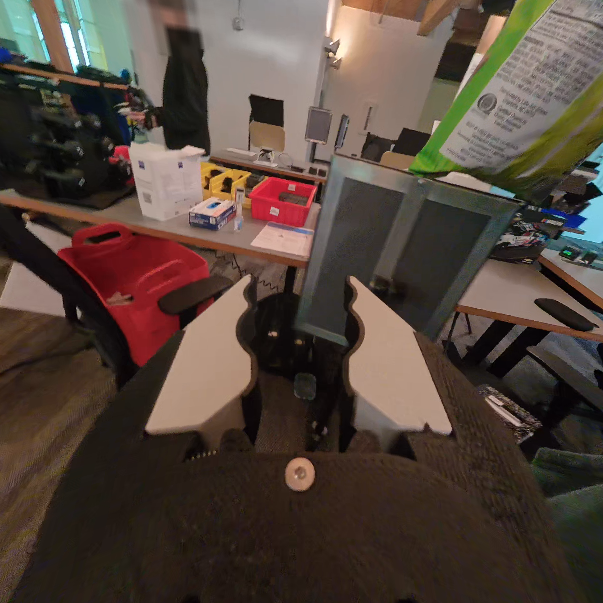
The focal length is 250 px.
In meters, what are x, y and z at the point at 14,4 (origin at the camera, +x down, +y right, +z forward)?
(-5.671, -5.474, 4.827)

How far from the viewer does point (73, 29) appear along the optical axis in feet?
12.525

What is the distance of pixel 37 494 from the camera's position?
89.4cm

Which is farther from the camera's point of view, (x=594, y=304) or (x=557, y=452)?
(x=594, y=304)

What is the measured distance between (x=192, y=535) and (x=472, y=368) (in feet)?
4.059

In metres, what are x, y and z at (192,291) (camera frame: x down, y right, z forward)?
(-0.030, -0.345, 0.798)

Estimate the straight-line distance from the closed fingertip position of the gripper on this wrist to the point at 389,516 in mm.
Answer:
121

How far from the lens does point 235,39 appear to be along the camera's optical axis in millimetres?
4200

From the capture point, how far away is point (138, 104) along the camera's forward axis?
1.969m

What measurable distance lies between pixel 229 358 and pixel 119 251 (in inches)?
44.57

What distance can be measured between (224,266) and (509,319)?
1.994 meters

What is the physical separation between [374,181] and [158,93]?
592.7 cm

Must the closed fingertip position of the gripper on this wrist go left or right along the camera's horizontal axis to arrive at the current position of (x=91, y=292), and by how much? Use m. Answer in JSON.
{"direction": "left", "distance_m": 0.557}

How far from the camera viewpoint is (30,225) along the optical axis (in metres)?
1.019

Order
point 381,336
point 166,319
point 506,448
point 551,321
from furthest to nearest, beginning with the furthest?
point 551,321 > point 166,319 > point 381,336 > point 506,448

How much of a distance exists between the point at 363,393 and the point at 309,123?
11.076ft

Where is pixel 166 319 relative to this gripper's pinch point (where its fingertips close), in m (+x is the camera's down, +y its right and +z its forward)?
(0.070, -0.421, 0.635)

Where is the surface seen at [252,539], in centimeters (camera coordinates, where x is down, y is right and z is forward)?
(4.0, -0.8, 4.2)

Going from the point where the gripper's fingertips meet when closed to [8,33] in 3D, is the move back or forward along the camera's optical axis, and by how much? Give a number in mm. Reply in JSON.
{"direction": "forward", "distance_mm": 4800}

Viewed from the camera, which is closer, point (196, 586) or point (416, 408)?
point (196, 586)

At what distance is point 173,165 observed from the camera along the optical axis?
0.951 metres

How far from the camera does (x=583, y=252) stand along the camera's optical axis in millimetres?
1378

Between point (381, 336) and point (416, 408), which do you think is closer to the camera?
point (416, 408)

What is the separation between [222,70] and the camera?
4.448 metres

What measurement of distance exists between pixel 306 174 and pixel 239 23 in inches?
149.34

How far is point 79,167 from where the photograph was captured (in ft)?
3.189

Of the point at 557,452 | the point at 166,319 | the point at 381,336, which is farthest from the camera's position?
the point at 166,319
